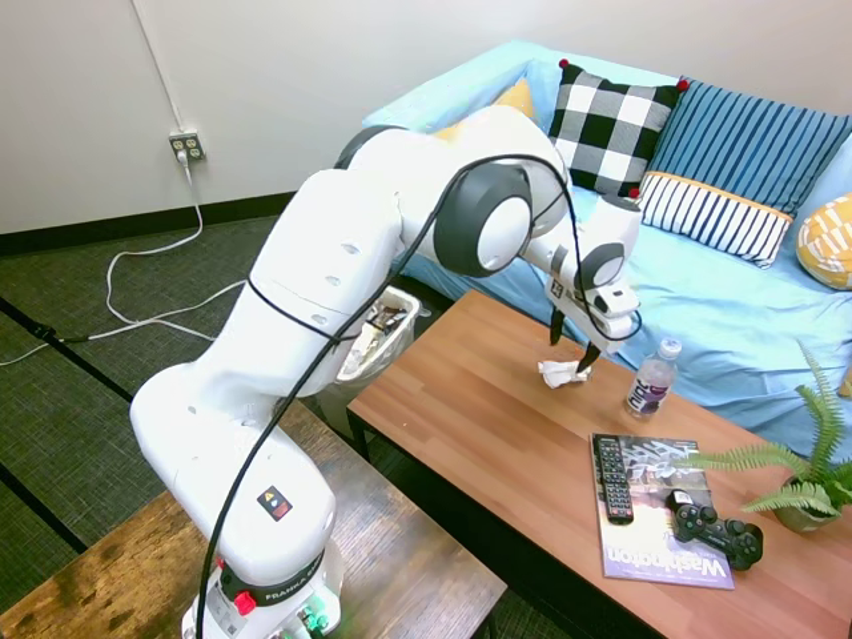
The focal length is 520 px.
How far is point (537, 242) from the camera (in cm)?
82.8
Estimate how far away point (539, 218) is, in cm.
59.2
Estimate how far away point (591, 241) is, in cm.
78.5
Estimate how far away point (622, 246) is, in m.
0.811
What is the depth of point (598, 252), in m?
0.779
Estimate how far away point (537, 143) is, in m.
0.529
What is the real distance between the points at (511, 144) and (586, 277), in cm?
33.7
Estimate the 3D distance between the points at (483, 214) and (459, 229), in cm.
2.3
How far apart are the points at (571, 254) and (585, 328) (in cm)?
21.2
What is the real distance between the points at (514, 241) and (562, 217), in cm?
19.3
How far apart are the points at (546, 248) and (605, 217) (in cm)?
10.1
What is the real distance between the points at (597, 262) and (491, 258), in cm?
38.0
